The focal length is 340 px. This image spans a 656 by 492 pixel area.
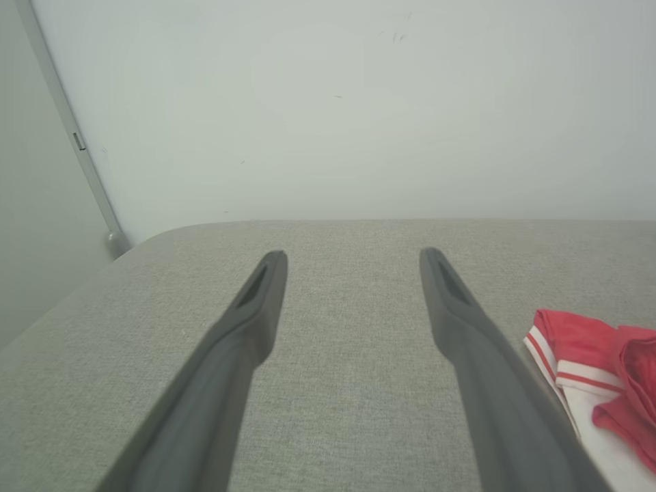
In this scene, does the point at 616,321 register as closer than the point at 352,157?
Yes

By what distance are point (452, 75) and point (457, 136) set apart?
0.11 m

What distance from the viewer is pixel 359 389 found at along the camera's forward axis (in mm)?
246

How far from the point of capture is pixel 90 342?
334mm

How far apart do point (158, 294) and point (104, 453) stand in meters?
0.18

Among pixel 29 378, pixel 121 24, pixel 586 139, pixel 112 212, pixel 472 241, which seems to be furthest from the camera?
pixel 112 212

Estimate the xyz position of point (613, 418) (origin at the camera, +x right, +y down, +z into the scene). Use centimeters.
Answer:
(16.4, 10.0, 17.0)

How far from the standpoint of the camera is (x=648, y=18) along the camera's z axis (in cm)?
43.5

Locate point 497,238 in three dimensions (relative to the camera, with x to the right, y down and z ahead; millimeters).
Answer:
(220, -10, 409)

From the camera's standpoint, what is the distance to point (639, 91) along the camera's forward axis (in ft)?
1.60

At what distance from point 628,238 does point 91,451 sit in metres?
0.58

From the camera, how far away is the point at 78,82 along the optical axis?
0.71 metres

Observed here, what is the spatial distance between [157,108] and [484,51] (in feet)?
2.07

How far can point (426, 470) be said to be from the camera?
196mm

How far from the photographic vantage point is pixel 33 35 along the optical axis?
648 millimetres

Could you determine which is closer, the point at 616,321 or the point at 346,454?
the point at 346,454

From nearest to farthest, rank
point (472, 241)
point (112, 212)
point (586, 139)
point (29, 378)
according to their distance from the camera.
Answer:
point (29, 378)
point (472, 241)
point (586, 139)
point (112, 212)

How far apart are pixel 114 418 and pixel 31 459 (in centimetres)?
5.4

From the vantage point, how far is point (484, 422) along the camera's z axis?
60 mm

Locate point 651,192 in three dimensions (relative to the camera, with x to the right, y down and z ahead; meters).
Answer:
(0.629, -0.104, 0.559)

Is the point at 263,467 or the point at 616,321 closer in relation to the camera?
the point at 263,467

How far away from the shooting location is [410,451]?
8.13 inches

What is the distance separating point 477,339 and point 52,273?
2.914 feet
